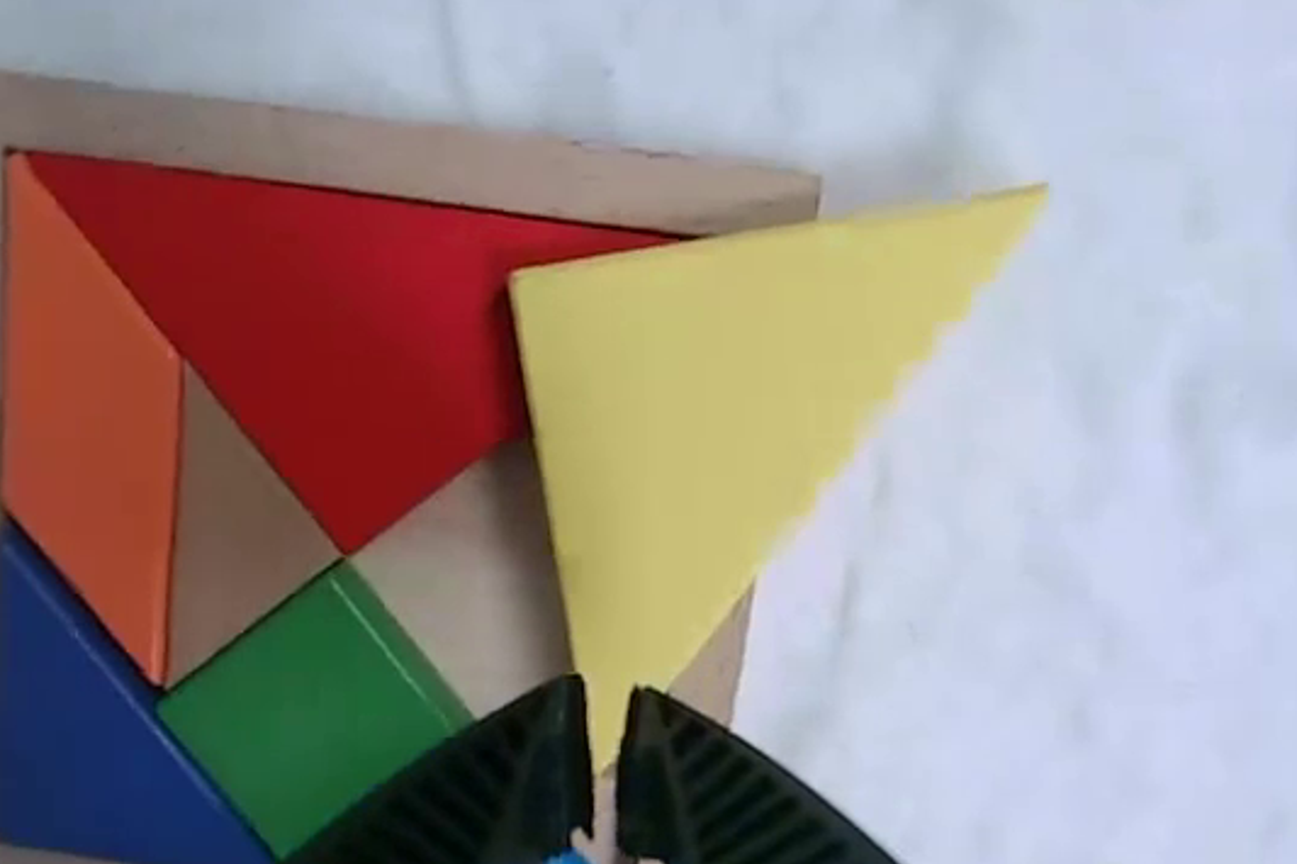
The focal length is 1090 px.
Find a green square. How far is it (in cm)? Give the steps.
Location: (317, 704)
Opposite edges: (215, 787), (408, 637)
Size in the image = √((408 - 215)² + (787 - 637)²) = 244 px
Real size ≈ 3.6 cm
Distance from the camera = focal length · real size / size in the image = 1090 · 3.6 / 244 = 16.1 cm
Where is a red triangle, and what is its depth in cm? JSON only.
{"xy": [332, 312], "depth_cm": 15.3}
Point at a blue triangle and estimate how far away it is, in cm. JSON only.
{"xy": [74, 728], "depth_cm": 16.3}
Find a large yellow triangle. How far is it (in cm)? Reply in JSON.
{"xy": [719, 436], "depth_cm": 14.9}
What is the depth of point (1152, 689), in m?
0.167
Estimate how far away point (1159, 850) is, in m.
0.173
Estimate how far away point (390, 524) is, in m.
0.158
